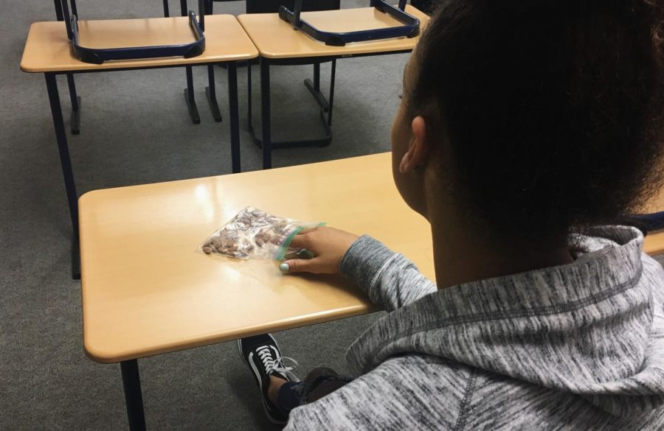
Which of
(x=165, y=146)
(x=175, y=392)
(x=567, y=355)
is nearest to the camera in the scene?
(x=567, y=355)

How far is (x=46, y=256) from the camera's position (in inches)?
82.1

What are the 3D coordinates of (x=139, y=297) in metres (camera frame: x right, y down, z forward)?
(-0.33, 0.14, 0.98)

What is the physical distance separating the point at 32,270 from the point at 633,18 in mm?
2071

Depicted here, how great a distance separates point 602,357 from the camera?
1.79 feet

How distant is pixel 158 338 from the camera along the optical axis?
2.96 feet

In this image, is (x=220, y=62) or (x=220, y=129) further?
(x=220, y=129)

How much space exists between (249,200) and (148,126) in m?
1.94

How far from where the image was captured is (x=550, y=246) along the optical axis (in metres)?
0.60

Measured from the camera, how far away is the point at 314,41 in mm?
2051

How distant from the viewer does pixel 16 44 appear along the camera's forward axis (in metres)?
3.76

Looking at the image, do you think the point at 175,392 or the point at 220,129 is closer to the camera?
the point at 175,392

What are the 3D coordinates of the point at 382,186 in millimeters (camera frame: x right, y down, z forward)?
(119, -70, 1335)

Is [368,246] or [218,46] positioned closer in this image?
[368,246]

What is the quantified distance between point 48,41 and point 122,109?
48.6 inches

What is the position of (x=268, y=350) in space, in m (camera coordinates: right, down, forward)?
(-0.19, 0.40, 1.69)

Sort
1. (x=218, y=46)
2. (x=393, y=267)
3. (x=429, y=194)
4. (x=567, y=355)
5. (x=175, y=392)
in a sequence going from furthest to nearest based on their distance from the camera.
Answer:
1. (x=218, y=46)
2. (x=175, y=392)
3. (x=393, y=267)
4. (x=429, y=194)
5. (x=567, y=355)

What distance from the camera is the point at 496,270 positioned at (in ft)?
2.04

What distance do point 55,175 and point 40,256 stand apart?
1.89 ft

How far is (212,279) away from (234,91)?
123 cm

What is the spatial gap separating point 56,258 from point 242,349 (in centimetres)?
87

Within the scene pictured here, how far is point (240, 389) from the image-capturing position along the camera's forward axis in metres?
1.67

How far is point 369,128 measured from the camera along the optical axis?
309 cm
